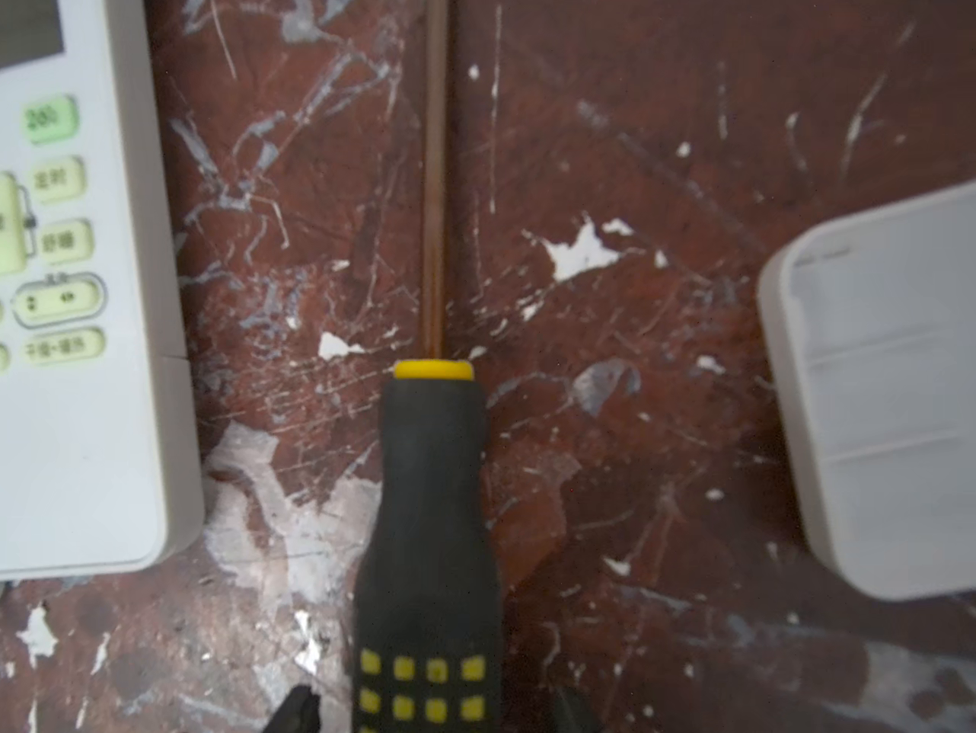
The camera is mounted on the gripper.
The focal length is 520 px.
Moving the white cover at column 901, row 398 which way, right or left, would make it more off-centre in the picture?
right
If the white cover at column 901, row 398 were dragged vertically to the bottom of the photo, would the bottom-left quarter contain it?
no
